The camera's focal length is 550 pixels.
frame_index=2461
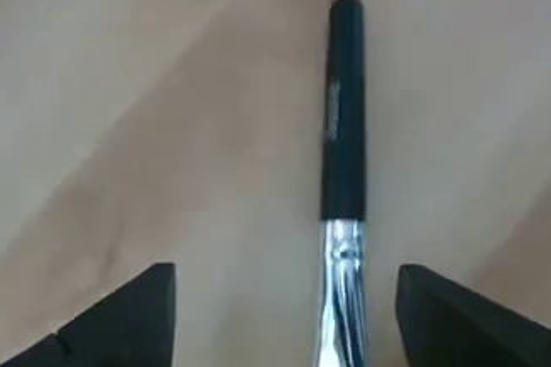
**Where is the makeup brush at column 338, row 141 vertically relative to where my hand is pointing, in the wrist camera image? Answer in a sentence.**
In the wrist camera image, the vertical offset of the makeup brush at column 338, row 141 from the gripper's pointing line is 1.8 cm up.

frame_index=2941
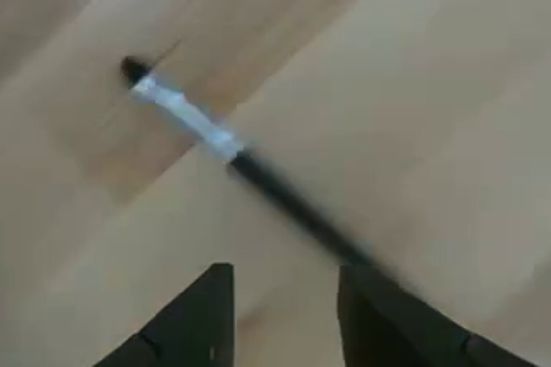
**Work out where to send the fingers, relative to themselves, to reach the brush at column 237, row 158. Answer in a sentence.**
The TCP reaches the brush at column 237, row 158 after a tool-frame translation of 1.1 cm left, 1.6 cm up and 4.2 cm forward.

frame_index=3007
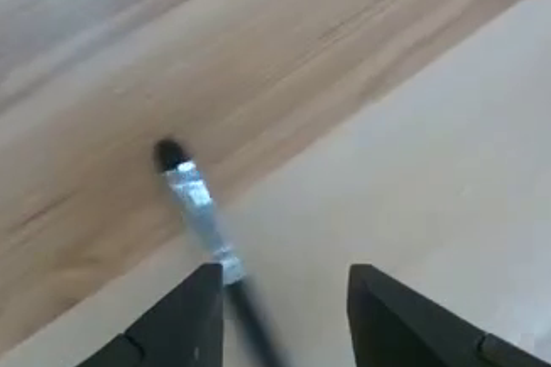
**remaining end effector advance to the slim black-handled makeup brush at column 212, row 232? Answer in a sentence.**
To be level with the slim black-handled makeup brush at column 212, row 232, the gripper must still advance 2.5 cm.

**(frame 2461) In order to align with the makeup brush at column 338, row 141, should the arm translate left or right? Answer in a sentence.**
Relative to my fingers, the makeup brush at column 338, row 141 is on my right.

